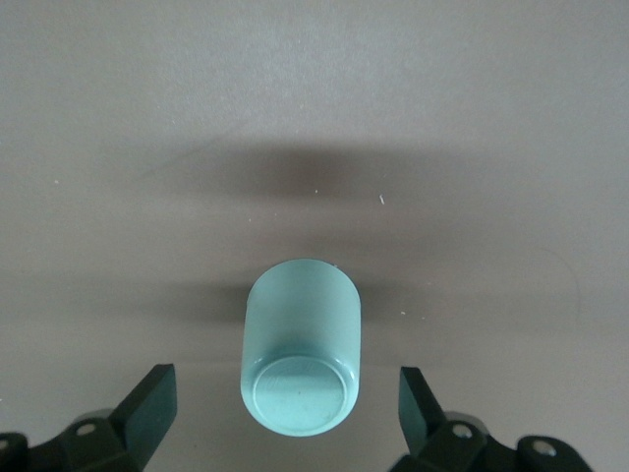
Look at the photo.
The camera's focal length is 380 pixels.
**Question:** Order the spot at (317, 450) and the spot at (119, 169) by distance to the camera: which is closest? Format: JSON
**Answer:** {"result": "spot at (119, 169)"}

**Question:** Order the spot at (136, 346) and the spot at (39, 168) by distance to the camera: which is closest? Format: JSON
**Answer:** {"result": "spot at (39, 168)"}

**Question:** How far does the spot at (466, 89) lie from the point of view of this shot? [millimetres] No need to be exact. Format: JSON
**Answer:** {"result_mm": 214}

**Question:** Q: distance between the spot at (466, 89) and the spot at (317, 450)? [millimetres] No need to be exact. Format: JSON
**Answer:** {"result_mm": 271}

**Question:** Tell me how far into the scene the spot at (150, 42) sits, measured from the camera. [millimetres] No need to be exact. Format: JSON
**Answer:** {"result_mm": 204}

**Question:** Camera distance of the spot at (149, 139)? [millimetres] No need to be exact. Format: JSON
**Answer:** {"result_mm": 219}

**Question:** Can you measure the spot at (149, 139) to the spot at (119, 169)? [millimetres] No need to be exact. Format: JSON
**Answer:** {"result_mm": 27}

